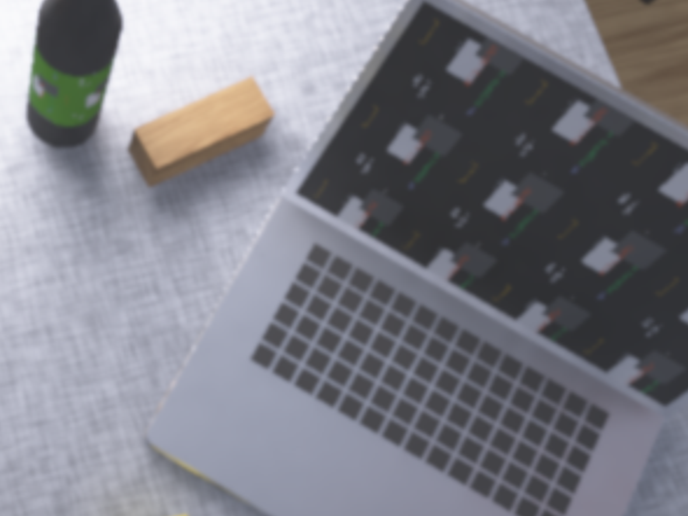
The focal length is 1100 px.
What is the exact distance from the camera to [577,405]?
914mm

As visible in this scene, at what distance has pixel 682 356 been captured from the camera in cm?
89.1

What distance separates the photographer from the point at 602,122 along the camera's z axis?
2.567ft

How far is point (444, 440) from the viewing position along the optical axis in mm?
868

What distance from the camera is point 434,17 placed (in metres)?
0.763

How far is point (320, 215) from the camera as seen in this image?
2.945ft

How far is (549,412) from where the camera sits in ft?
2.967

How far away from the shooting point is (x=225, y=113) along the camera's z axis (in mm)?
874

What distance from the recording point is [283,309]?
2.828ft
